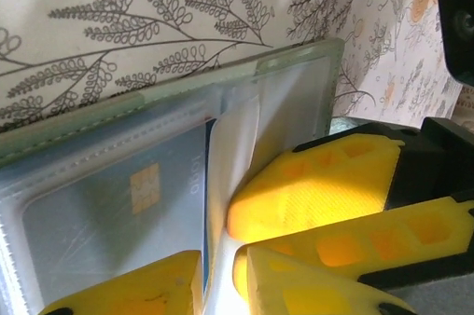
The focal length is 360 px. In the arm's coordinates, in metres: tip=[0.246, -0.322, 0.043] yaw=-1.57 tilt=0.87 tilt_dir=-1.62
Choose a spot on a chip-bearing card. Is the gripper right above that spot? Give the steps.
Chip-bearing card: pixel (118, 208)
Where the gripper would land: (183, 239)
Offset right in the image ≈ -0.019 m
Offset up in the image ≈ 0.024 m
Image right, in the arm's axes = (cos(yaw), sin(yaw)) = (cos(-1.57), sin(-1.57)) = (0.001, -1.000)
Image up, in the arm's axes = (-sin(yaw), cos(yaw)) = (1.000, 0.001)
Move = offset right × image right + offset up × image up = -0.019 × (0.001, -1.000) + 0.024 × (1.000, 0.001) = (0.024, 0.019) m
Goal = tip + move = (0.246, -0.322) + (0.024, 0.019) = (0.270, -0.303) m
Length of the move = √(0.024² + 0.019²) = 0.031 m
Lined up (within 0.02 m)? 0.031 ≥ 0.02, so no
